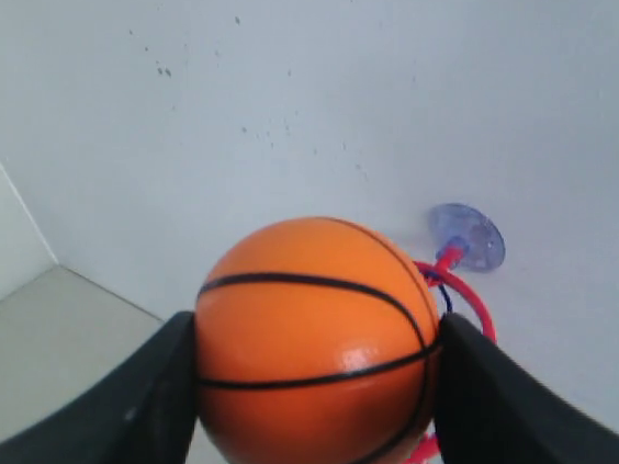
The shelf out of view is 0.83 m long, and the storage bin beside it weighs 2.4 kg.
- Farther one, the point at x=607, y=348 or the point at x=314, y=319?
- The point at x=607, y=348.
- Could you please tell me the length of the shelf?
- 0.83 m
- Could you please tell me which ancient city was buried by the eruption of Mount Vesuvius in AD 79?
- Pompeii was buried by the eruption of Mount Vesuvius in AD 79.
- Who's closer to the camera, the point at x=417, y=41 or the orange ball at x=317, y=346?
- The orange ball at x=317, y=346.
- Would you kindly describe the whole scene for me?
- Two dark gripper fingers are on either side of an orange ball with black stripes, in the foreground. Behind it, a red rim, partly hidden by the ball, is fixed with a clear suction cup to a pale, bluish-white surface that has a few small dark marks. A greyish area is visible at the lower left.
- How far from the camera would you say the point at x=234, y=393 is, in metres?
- 0.10 m.
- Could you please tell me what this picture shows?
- A gripper with dark fingers holds a small orange ball with black lines in front of a pale surface, where a red rim is attached by a clear suction cup.
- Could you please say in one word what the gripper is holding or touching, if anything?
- Ball
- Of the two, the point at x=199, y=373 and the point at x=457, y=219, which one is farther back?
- The point at x=457, y=219.
